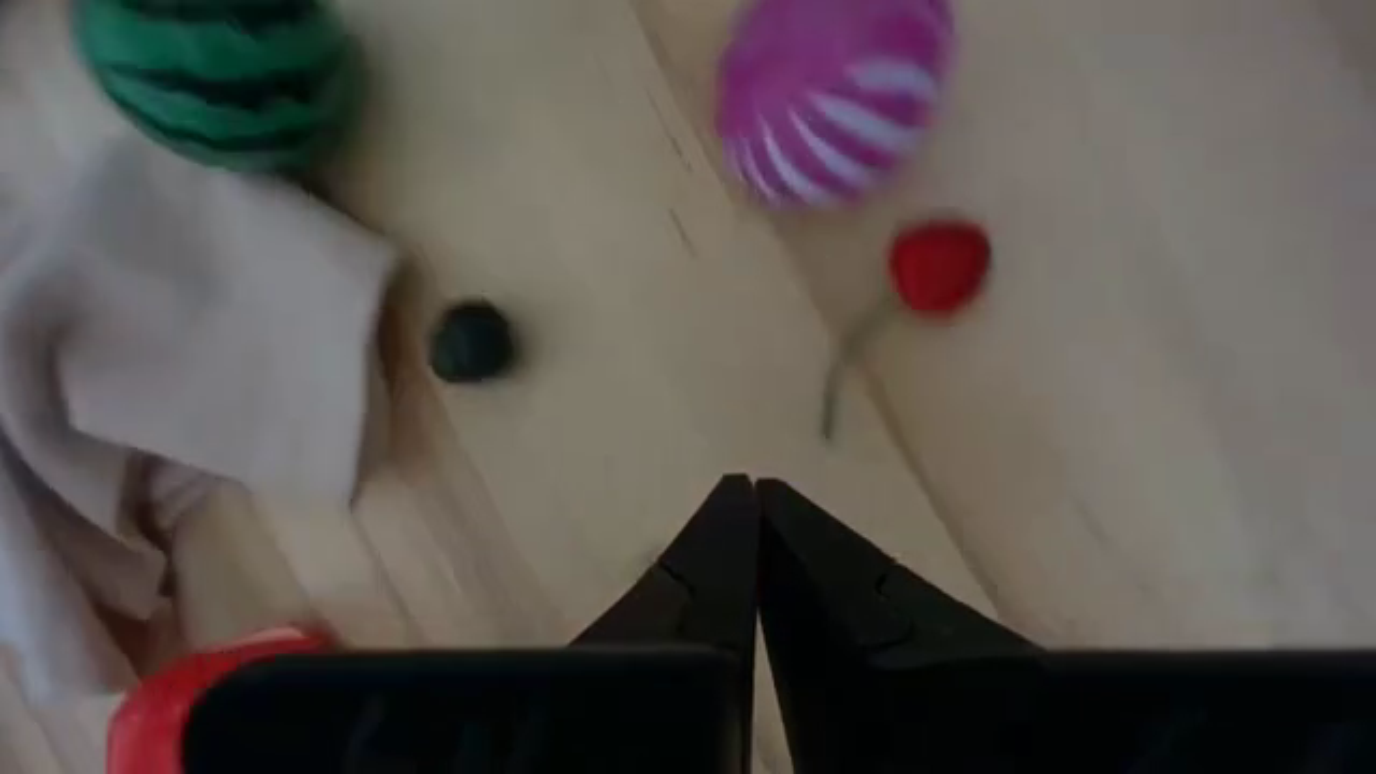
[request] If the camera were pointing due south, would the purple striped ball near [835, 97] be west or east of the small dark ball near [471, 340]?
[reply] West.
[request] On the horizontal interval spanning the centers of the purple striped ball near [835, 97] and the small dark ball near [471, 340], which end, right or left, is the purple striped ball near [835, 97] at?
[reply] Right.
